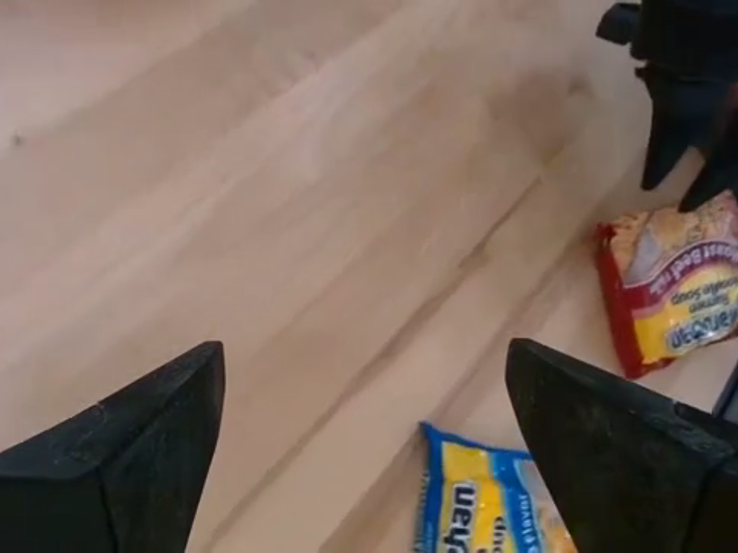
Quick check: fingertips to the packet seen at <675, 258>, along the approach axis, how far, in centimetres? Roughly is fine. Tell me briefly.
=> About 22 centimeters.
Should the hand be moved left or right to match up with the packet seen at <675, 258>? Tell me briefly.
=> It's right for the packet seen at <675, 258>.
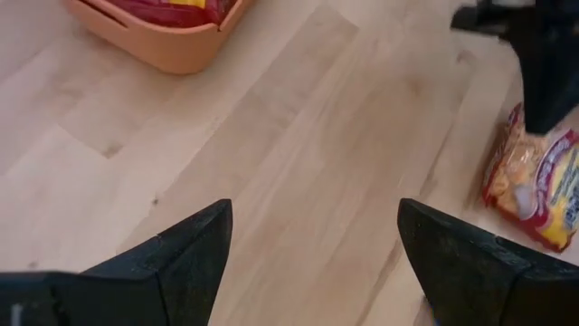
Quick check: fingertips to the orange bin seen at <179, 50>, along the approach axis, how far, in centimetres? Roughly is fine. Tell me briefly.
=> About 12 centimeters.
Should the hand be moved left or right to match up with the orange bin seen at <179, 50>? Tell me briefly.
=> It's left for the orange bin seen at <179, 50>.
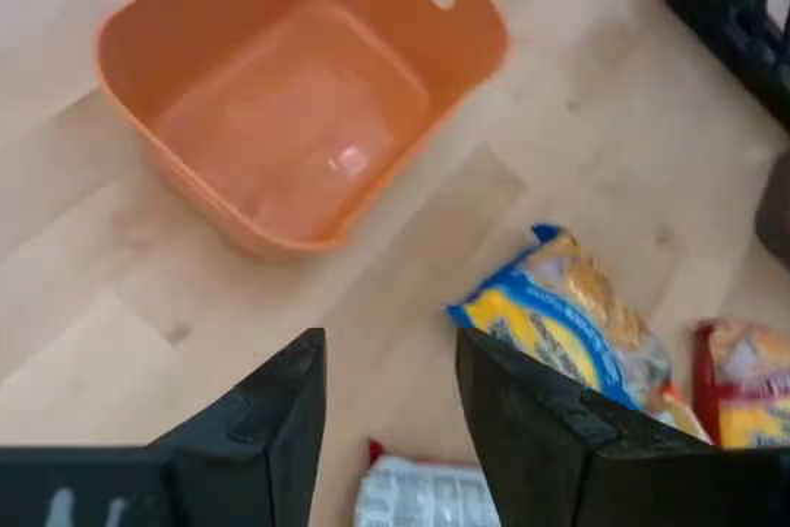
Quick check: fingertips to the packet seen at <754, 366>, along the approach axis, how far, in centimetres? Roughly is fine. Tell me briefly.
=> About 20 centimeters.
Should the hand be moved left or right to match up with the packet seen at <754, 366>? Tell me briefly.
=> It's right for the packet seen at <754, 366>.
